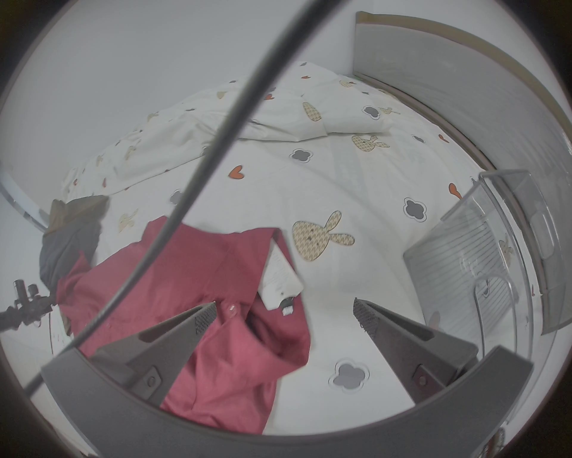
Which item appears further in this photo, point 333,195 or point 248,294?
point 333,195

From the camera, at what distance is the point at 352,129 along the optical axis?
28.7 centimetres

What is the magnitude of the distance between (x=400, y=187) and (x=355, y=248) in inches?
6.08

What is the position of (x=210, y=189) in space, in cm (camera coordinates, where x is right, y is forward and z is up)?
(-14.8, 28.2, 7.9)

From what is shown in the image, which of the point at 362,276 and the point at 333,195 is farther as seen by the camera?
the point at 333,195

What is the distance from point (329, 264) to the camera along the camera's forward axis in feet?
0.623

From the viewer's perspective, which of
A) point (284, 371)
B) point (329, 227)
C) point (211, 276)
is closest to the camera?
point (284, 371)

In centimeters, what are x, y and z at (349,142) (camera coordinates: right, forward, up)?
(14.0, 29.8, 19.2)

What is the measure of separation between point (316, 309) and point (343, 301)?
0.033m

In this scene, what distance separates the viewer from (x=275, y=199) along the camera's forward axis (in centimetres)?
24.8

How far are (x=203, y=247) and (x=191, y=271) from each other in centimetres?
3.2

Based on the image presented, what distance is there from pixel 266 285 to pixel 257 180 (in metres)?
0.185

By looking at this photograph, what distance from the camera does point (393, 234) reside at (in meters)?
0.194

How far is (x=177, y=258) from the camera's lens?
14.8 centimetres

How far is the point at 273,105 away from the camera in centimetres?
28.9

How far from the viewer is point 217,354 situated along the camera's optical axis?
0.407 ft

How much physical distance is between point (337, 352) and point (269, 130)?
1.310 ft

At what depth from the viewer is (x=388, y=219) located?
0.206 metres

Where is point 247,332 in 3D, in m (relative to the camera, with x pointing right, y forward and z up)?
(-0.036, 0.130, -0.099)

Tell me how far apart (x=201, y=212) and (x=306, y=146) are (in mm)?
249

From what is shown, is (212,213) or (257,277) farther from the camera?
(212,213)

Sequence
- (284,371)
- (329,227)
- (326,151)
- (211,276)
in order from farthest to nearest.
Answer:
(326,151) → (329,227) → (211,276) → (284,371)

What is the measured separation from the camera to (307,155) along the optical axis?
290 millimetres
